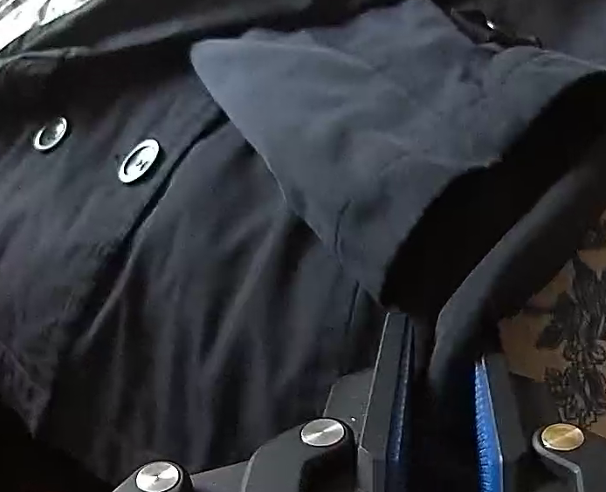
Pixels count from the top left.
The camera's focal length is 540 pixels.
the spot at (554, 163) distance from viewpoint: 130 millimeters.
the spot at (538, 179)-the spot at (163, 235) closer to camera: The spot at (538, 179).
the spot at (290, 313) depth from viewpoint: 170 millimeters.
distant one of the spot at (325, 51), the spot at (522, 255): The spot at (325, 51).
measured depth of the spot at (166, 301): 196 millimeters.
